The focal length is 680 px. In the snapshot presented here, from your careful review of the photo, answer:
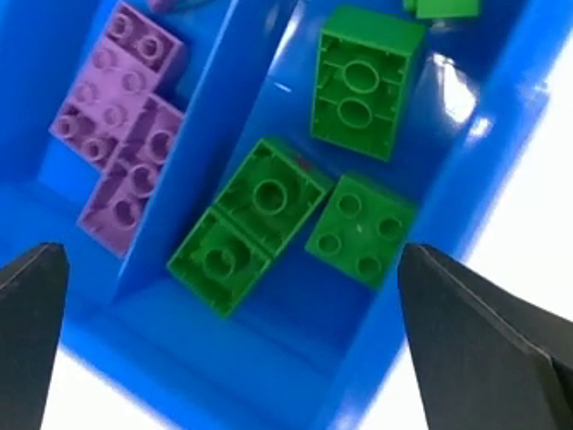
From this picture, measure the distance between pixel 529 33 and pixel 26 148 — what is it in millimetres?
211

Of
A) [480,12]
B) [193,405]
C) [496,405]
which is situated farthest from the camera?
[480,12]

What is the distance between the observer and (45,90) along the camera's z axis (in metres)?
0.28

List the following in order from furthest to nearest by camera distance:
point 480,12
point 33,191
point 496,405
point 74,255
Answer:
1. point 33,191
2. point 74,255
3. point 480,12
4. point 496,405

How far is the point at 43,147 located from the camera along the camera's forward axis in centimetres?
29.7

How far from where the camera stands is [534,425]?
8.8 cm

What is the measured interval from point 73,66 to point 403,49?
147mm

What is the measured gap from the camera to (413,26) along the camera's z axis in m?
0.23

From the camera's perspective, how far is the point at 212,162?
0.26 meters

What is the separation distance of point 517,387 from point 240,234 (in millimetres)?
171

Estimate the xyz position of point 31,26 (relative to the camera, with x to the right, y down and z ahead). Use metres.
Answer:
(-0.100, -0.074, 0.256)

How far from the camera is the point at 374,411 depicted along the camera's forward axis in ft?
0.92

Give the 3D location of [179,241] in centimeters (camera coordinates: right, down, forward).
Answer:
(-4.3, 1.0, 27.1)

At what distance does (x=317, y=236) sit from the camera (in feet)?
0.81

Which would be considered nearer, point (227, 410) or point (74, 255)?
point (227, 410)

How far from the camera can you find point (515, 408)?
93mm

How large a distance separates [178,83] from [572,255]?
0.537 feet

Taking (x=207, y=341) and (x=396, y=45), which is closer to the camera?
(x=396, y=45)

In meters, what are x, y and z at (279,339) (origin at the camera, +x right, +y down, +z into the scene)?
(-0.003, 0.049, 0.271)

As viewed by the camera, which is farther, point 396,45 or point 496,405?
point 396,45

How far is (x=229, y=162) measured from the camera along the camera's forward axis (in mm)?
271

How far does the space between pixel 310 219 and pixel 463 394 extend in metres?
0.16

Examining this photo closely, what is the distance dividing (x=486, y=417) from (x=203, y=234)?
17.4cm
